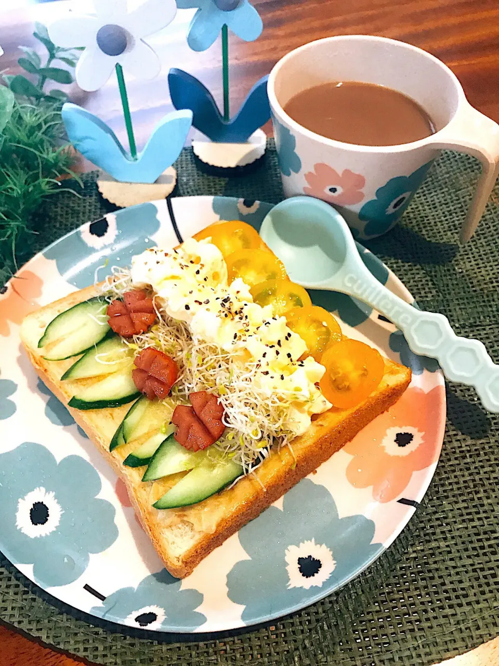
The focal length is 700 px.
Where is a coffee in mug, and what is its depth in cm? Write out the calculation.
Position in the image: (360, 113)
Edges: (287, 104), (433, 124)
Apparent size = sqrt((433 - 287)^2 + (124 - 104)^2) = 147 px
Actual size: about 7.1 cm
Distance from the camera = focal length * actual size / apparent size = 700 * 7.1 / 147 = 33.8 cm
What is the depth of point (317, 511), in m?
0.29
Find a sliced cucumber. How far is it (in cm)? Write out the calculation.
Position in the image: (199, 484)
Edges: (154, 508), (239, 465)
Apparent size = sqrt((239 - 154)^2 + (508 - 465)^2) = 95 px
Actual size: about 3.8 cm
Distance from the camera = focal length * actual size / apparent size = 700 * 3.8 / 95 = 28.0 cm
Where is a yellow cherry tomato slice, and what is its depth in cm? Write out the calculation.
Position in the image: (232, 237)
Edges: (196, 233), (261, 239)
Apparent size = sqrt((261 - 196)^2 + (239 - 233)^2) = 65 px
Actual size: about 3.1 cm
Distance from the camera = focal length * actual size / apparent size = 700 * 3.1 / 65 = 33.4 cm
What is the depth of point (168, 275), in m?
0.31
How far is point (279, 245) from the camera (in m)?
0.35
